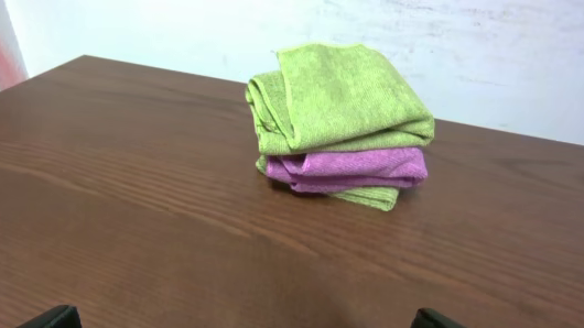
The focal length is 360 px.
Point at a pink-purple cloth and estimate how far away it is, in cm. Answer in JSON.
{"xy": [318, 172], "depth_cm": 32.3}
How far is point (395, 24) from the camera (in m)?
0.528
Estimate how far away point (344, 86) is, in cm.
33.2
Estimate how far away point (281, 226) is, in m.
0.346
